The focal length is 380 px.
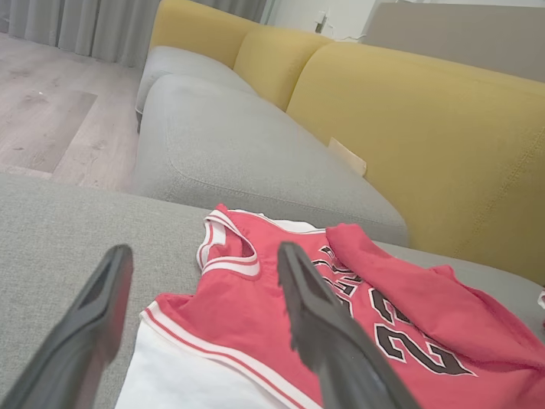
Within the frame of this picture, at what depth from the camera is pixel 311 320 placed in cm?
8.0

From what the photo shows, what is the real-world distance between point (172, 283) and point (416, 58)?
110.2cm

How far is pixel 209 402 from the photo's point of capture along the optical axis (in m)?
0.212

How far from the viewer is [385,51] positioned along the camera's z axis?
130.6 centimetres

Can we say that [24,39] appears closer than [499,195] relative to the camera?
No

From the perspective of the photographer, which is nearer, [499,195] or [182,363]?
[182,363]

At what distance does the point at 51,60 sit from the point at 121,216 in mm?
2913

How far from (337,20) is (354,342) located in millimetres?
2373

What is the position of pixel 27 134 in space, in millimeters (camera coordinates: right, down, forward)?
(-954, -282, 1333)

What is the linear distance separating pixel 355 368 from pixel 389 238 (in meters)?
0.795

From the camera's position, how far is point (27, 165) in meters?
1.116

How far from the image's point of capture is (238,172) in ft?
2.353

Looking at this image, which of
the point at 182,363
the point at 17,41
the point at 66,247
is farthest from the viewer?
the point at 17,41

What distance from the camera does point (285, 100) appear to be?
1.796 m

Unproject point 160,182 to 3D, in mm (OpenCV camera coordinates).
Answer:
(-208, -41, 678)

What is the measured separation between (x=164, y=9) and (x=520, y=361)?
2.893 metres

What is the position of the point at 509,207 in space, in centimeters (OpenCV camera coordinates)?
(44.4, 0.8, 79.1)

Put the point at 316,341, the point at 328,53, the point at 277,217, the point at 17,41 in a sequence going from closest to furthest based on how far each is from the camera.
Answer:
the point at 316,341 → the point at 277,217 → the point at 328,53 → the point at 17,41

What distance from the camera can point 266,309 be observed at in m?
0.282

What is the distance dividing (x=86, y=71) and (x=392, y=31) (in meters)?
2.099

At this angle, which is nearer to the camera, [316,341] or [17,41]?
[316,341]

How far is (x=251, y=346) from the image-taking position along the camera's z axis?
247 millimetres

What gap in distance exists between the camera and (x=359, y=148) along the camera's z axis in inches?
46.25
